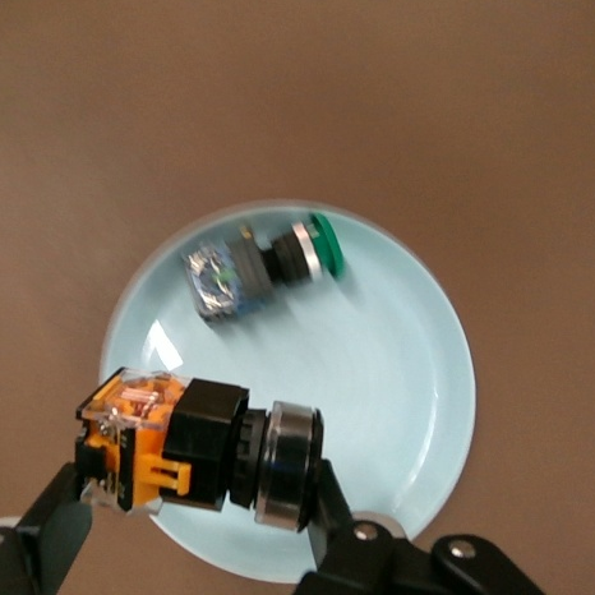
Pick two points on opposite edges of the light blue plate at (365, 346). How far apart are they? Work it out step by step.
Physical size ≈ 18.0 cm
Edges: (152, 257), (472, 425)
Size in pixels = √((472 - 152)² + (425 - 257)²) = 361 px
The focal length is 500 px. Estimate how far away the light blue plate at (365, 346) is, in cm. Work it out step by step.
Distance = focal length × physical size / size in pixels = 500 × 18.0 / 361 = 24.9 cm
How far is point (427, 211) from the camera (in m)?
0.28
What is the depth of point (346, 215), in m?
0.28
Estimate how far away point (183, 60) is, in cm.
31.8
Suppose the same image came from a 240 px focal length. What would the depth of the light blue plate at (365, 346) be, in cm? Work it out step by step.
Distance = focal length × physical size / size in pixels = 240 × 18.0 / 361 = 12.0 cm
